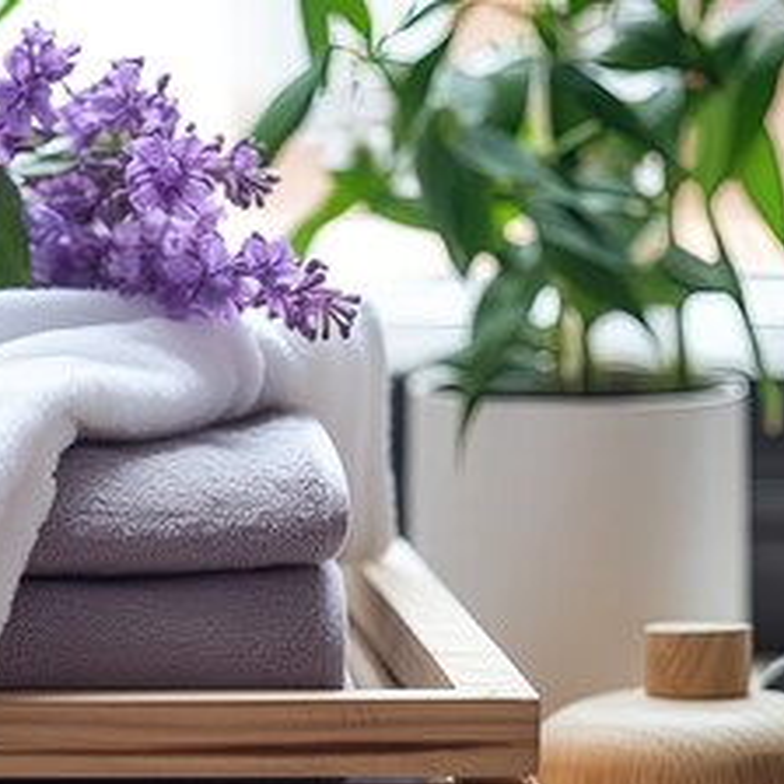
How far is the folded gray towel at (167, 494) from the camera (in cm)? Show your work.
Edge pixels: (44, 521), (349, 502)
Physical size ≈ 11.0 cm
Size in the image = √((349 − 44)² + (521 − 502)²) = 306 px
Focal length ≈ 3210 px
Depth = focal length × physical size ÷ size in the image = 3210 × 11.0 ÷ 306 = 115.4 cm
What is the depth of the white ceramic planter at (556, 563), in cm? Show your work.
Edge pixels: (408, 535), (750, 535)
Physical size ≈ 16.8 cm
Size in the image = 750 − 408 = 342 px
Depth = focal length × physical size ÷ size in the image = 3210 × 16.8 ÷ 342 = 157.7 cm
